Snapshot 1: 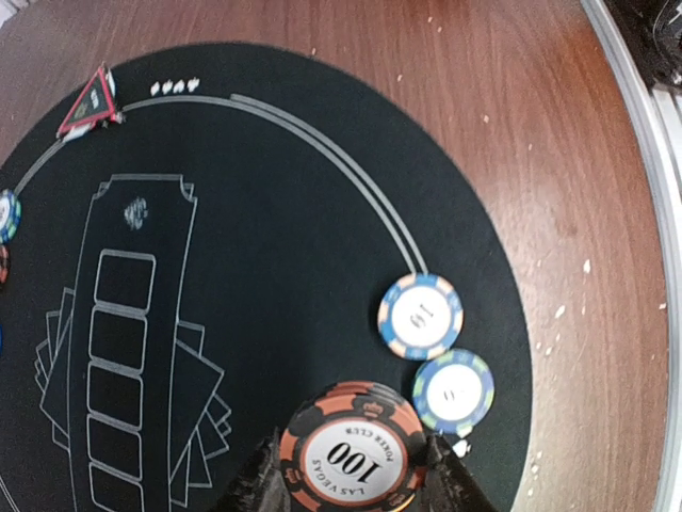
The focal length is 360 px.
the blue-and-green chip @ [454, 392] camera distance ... 16 cm.
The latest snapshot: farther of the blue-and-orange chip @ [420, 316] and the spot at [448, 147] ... The spot at [448, 147].
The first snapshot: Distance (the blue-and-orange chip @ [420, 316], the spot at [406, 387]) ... 4 cm.
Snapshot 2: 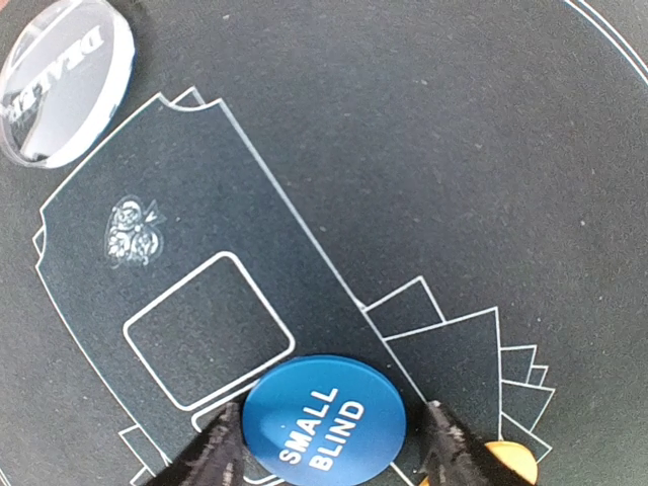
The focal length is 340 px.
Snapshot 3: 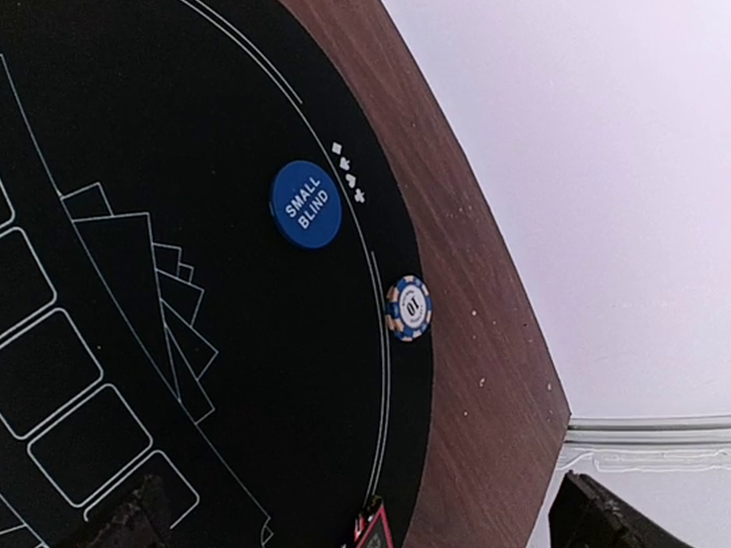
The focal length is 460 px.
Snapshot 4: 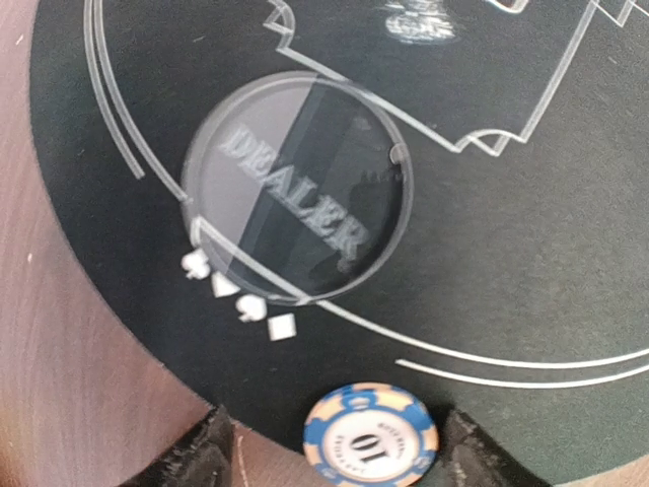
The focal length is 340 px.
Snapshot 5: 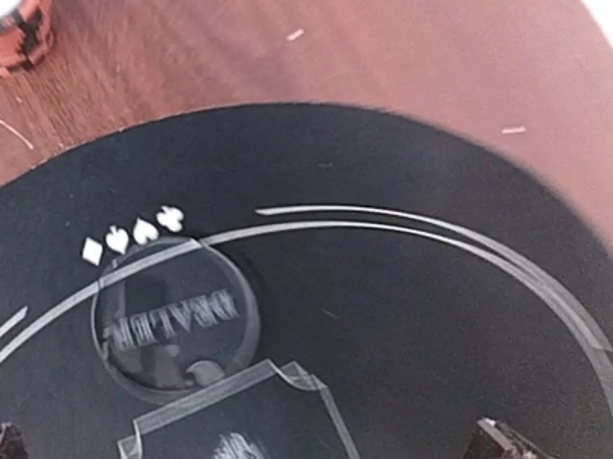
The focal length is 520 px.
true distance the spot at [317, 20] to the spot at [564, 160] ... 16 cm.
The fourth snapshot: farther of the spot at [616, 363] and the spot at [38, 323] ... The spot at [38, 323].
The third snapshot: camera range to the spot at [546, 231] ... 41 cm.
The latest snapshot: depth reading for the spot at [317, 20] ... 23 cm.
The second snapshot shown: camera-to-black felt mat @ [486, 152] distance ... 9 cm.
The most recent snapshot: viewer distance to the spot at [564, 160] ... 27 cm.
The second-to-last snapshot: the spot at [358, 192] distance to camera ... 8 cm.
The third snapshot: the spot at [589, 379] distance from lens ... 50 cm.
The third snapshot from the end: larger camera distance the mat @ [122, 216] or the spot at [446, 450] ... The spot at [446, 450].
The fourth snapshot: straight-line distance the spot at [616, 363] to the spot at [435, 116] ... 10 cm.
